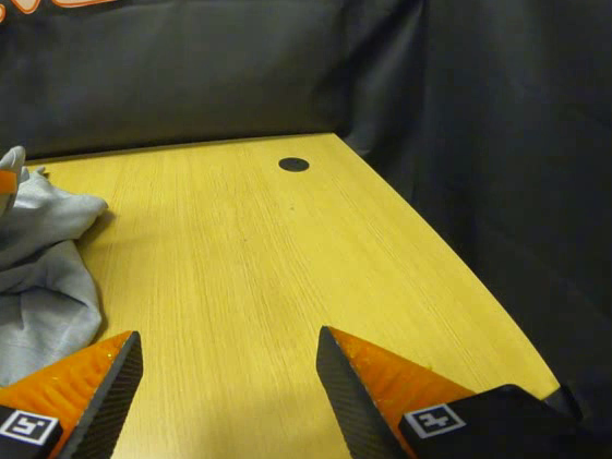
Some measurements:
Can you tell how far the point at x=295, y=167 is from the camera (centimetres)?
60.3 centimetres
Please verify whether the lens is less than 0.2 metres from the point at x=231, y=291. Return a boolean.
false
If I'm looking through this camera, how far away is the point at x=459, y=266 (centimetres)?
41.3 centimetres
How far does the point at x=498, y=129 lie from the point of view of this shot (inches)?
24.6 inches
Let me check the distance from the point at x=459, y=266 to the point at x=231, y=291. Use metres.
0.278 metres
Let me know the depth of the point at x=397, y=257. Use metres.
0.424 metres
